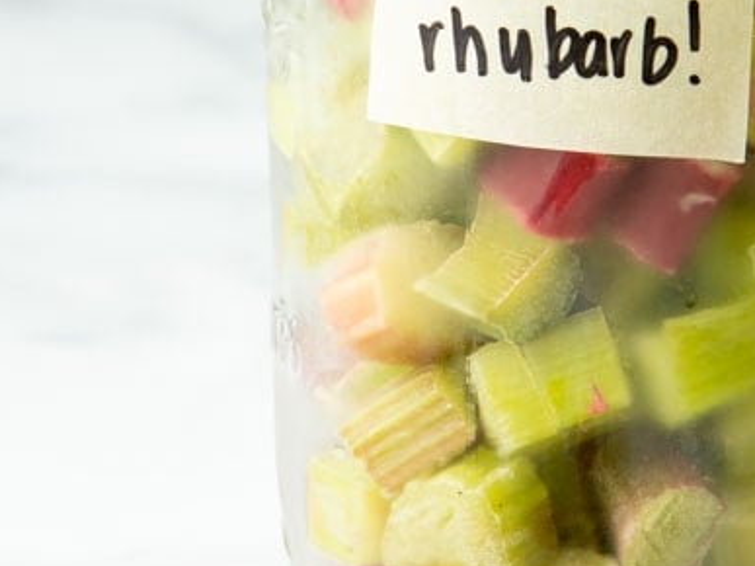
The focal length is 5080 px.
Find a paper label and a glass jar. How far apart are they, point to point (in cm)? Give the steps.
Paper label: at (564, 47), depth ~ 68.8 cm
Glass jar: at (566, 6), depth ~ 68.7 cm
Difference in the image plane ~ 0.5 cm
Depth difference = 68.8 - 68.7 = 0.1 cm
Straight-line distance = sqrt(difference in the image plane**2 + depth difference**2) = sqrt(0.5**2 + 0.1**2) = 0.5 cm
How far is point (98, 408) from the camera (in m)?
0.855
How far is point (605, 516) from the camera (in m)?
0.702
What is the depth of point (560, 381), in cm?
69.3
